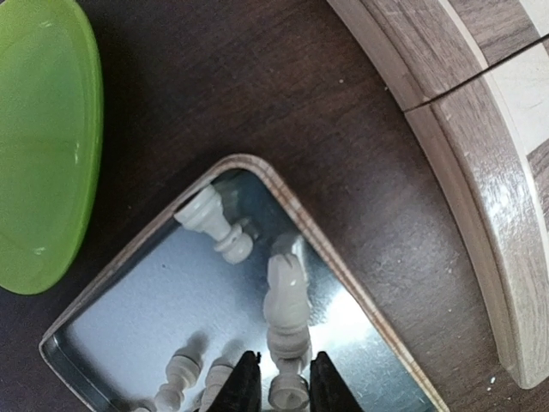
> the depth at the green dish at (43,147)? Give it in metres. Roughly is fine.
approximately 0.10m
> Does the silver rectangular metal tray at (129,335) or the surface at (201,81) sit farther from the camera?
the silver rectangular metal tray at (129,335)
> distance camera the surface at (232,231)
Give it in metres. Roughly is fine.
approximately 0.10m
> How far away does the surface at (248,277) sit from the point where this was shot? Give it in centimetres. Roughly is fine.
approximately 11cm
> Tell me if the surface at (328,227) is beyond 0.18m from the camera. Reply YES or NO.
NO
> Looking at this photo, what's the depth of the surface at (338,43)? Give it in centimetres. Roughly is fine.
approximately 9cm
